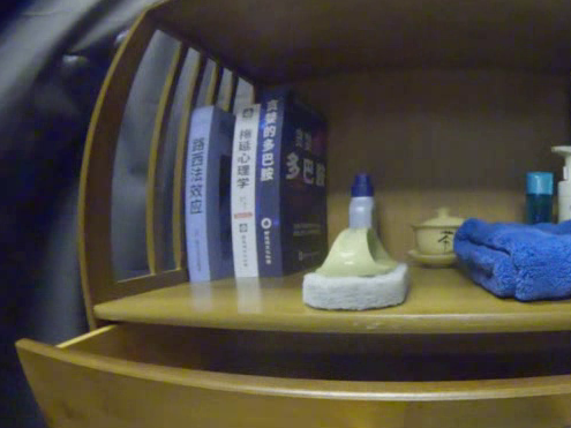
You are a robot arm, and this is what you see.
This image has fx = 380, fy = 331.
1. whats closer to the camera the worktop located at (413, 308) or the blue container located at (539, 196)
the worktop
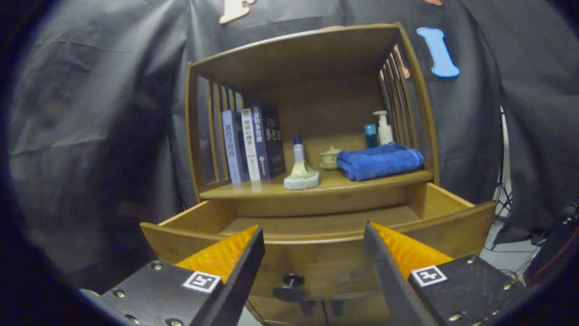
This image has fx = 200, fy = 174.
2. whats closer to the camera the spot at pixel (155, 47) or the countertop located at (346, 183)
the countertop located at (346, 183)
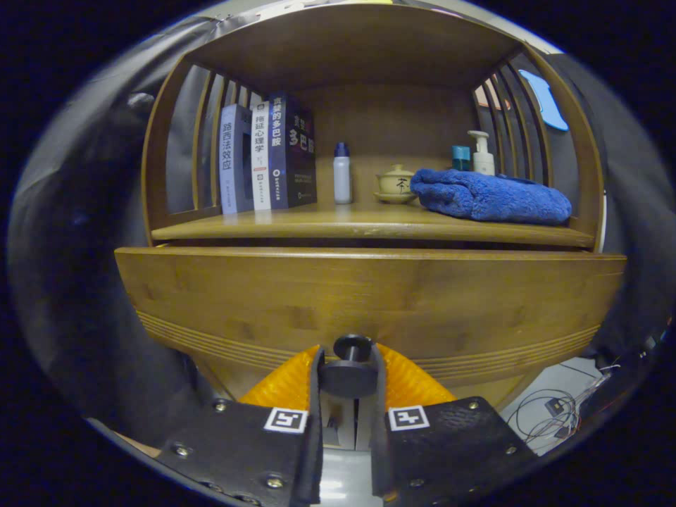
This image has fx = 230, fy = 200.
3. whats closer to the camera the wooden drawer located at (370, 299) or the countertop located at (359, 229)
the wooden drawer
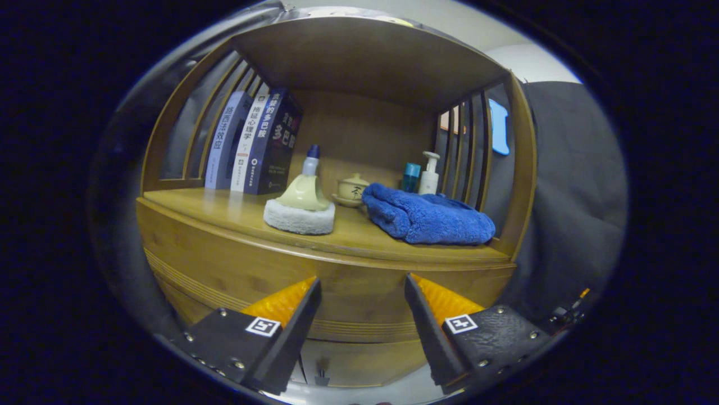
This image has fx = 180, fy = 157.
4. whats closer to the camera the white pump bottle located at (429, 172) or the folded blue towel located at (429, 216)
the folded blue towel
